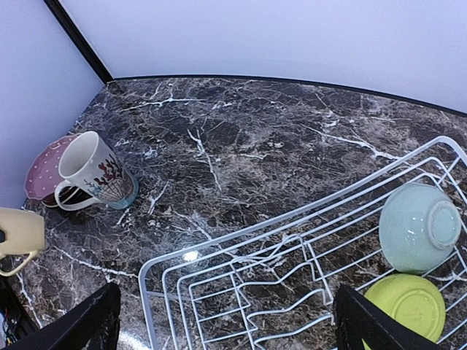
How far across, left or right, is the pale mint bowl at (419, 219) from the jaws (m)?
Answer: right: 0.206 m
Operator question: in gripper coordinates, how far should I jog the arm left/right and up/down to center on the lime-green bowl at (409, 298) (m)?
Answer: right: 0.187 m, down: 0.107 m
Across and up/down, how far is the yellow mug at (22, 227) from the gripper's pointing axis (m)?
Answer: left: 0.326 m, down: 0.117 m
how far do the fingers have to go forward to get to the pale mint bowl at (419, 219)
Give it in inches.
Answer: 4.3 in
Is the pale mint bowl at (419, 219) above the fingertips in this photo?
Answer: yes
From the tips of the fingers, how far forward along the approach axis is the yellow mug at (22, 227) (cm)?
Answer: 17.1 cm
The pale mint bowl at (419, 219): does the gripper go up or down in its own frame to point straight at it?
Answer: down
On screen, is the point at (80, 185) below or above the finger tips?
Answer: above
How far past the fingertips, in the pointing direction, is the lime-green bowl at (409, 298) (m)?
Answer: 0.053 m
